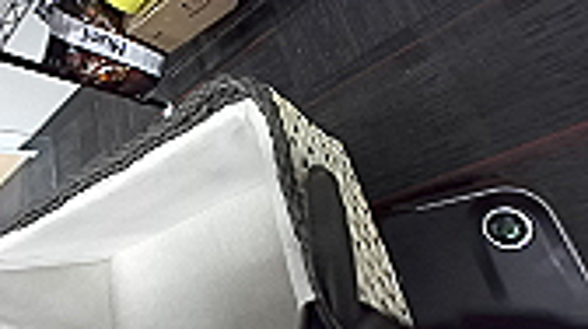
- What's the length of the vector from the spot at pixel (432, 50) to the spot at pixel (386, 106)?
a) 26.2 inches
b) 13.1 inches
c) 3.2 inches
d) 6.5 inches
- d
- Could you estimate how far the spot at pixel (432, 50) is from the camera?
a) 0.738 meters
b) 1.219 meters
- a
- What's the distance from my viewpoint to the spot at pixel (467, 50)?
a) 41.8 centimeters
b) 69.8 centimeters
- b
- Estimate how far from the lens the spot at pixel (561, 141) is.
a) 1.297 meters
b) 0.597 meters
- b
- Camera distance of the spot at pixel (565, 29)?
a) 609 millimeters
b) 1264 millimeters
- a
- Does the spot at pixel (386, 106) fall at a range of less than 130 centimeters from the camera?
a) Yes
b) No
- a
